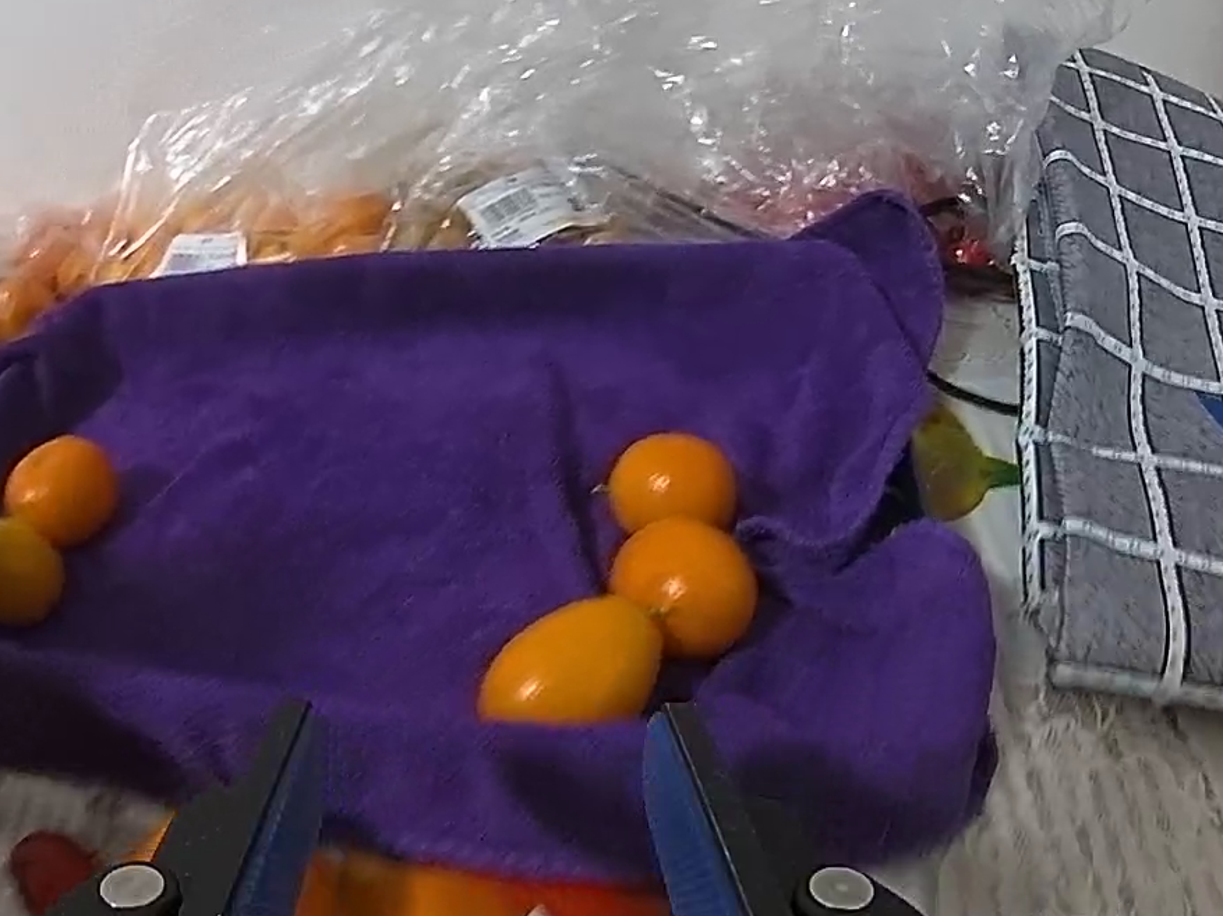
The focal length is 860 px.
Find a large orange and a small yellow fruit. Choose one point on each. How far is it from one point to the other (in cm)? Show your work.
Large orange: pixel (681, 572), depth ≈ 18.9 cm
Small yellow fruit: pixel (589, 661), depth ≈ 17.2 cm
Gap in the image plane ≈ 2.8 cm
Depth gap = 18.9 - 17.2 = 1.7 cm
Straight-line distance = sqrt(gap in the image plane^2 + depth gap^2) = sqrt(2.8^2 + 1.7^2) = 3.3 cm
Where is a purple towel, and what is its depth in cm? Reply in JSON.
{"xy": [364, 459], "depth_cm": 28.2}
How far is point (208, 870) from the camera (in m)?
0.077
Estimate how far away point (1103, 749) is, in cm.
15.8
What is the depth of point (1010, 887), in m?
0.142
